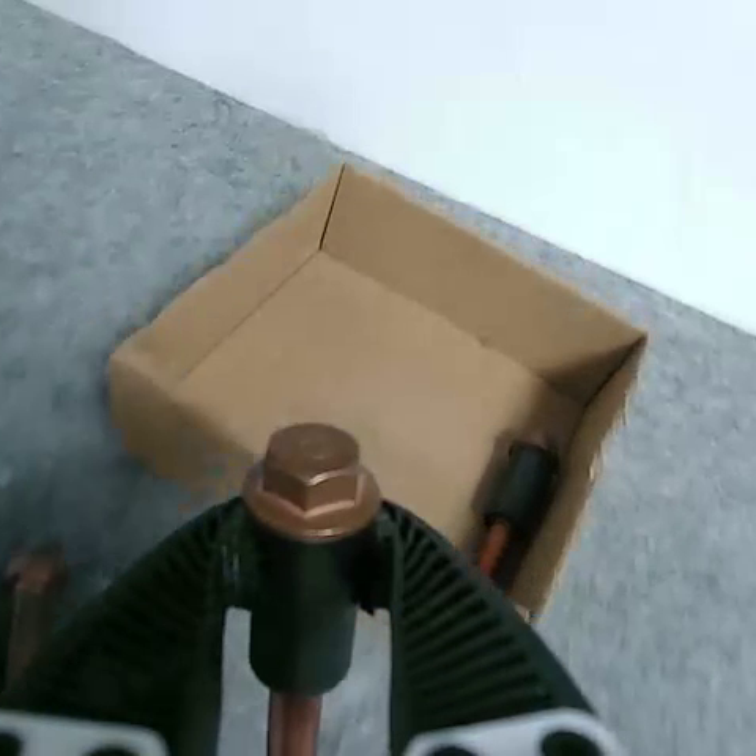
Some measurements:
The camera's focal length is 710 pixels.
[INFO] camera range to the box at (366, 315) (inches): 13.0
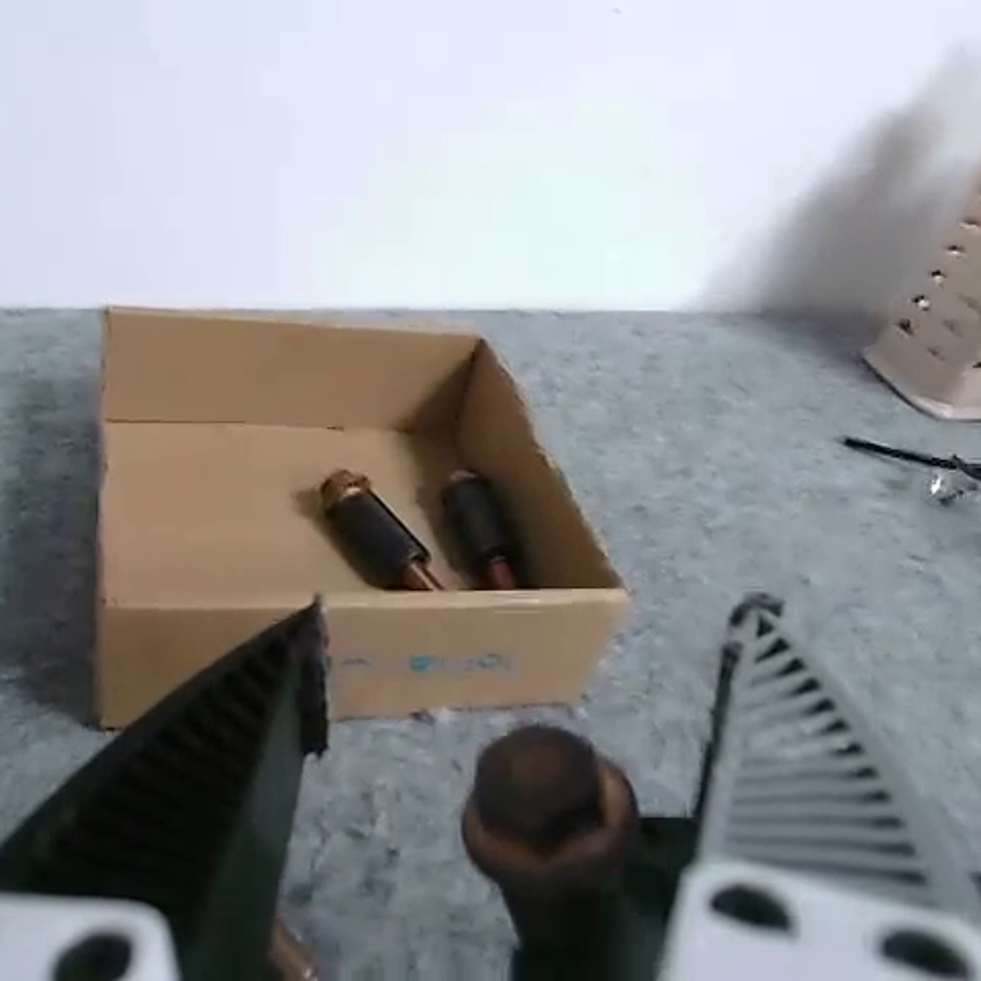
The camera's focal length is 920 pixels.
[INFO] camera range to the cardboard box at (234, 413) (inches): 14.7
